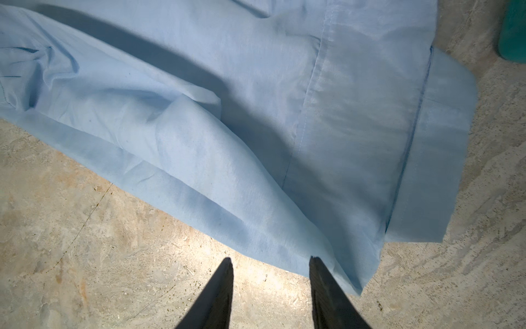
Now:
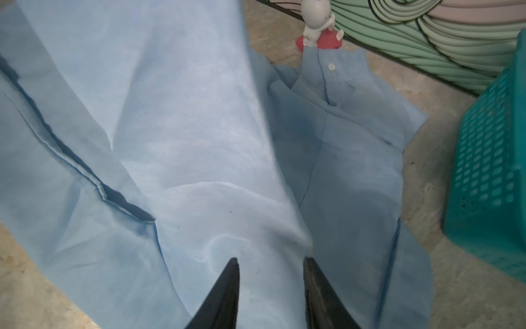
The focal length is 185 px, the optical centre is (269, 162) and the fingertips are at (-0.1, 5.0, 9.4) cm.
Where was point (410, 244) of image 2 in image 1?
[447, 68]
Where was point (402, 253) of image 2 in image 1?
[437, 78]
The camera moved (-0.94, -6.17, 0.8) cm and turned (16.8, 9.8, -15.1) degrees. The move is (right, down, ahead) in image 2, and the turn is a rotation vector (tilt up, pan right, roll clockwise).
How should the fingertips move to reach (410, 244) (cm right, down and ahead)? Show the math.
In image 1: (447, 68)
Lens distortion: small, but non-square pixels can throw off triangulation
Estimated depth ≈ 18.1 cm
Right of the camera ≈ 13.7 cm
Down from the camera ≈ 7.6 cm
Offset = (right, down, depth) − fingertips = (13.7, 7.6, 18.1) − (-0.1, 5.0, 9.4) = (13.8, 2.6, 8.7) cm
Between the fingers? no
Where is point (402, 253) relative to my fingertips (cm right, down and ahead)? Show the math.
In image 1: (437, 78)
Lens distortion: small, but non-square pixels can throw off triangulation
Estimated depth ≈ 17.5 cm
Right of the camera ≈ 12.6 cm
Down from the camera ≈ 8.1 cm
Offset = (right, down, depth) − fingertips = (12.6, 8.1, 17.5) − (-0.1, 5.0, 9.4) = (12.7, 3.1, 8.1) cm
Between the fingers? no
